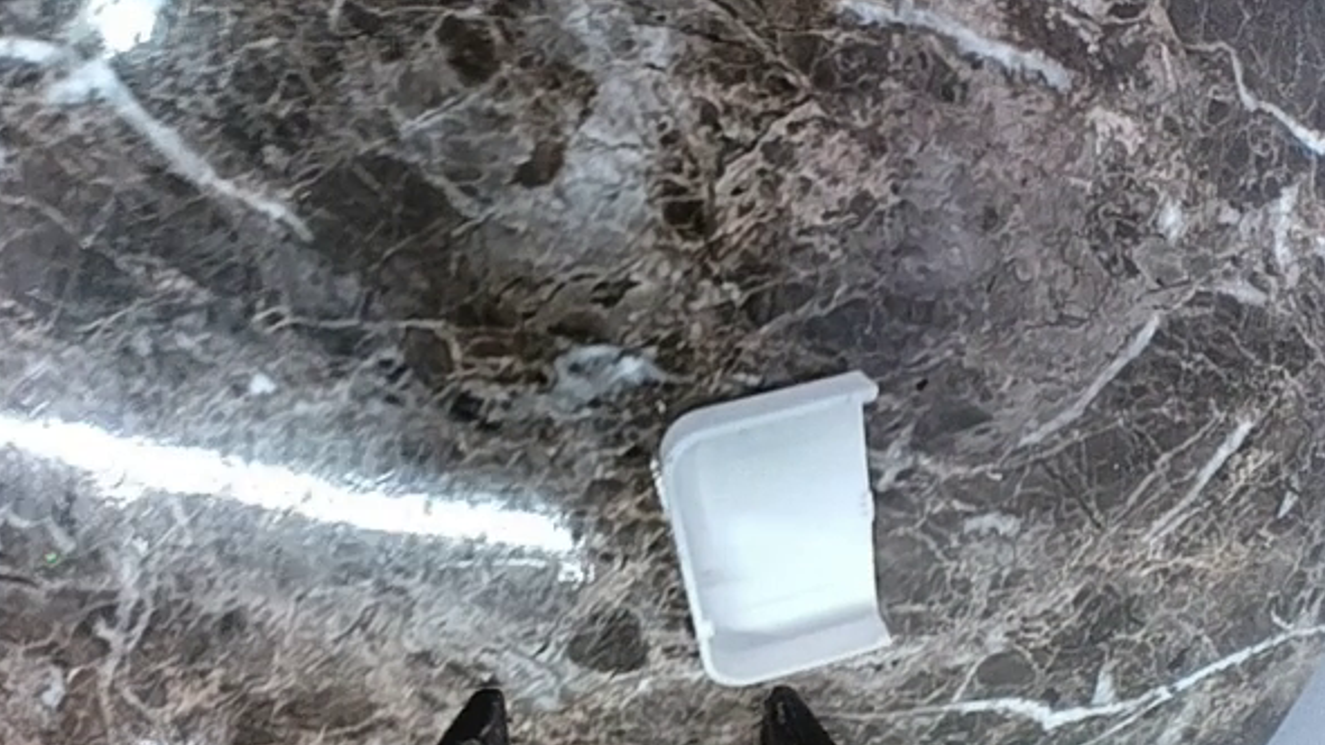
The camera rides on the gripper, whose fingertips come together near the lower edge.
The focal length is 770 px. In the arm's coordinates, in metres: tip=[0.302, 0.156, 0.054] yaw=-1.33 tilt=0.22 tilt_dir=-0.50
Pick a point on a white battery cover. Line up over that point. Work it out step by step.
White battery cover: at (776, 528)
Going straight down, the gripper lands at: (601, 560)
Gap right in the image ≈ 0.031 m
Gap up in the image ≈ 0.007 m
Image right, in the arm's axes = (cos(yaw), sin(yaw)) = (cos(-1.33), sin(-1.33)) = (0.238, -0.971)
Image up, in the arm's axes = (-sin(yaw), cos(yaw)) = (0.971, 0.238)
Move = gap right × image right + gap up × image up = 0.031 × (0.238, -0.971) + 0.007 × (0.971, 0.238) = (0.014, -0.028) m
New position = tip + move = (0.302, 0.156) + (0.014, -0.028) = (0.316, 0.128) m
Length of the move = √(0.014² + (-0.028)²) = 0.031 m
Lined up before the move (within 0.02 m)? 0.031 ≥ 0.02, so no
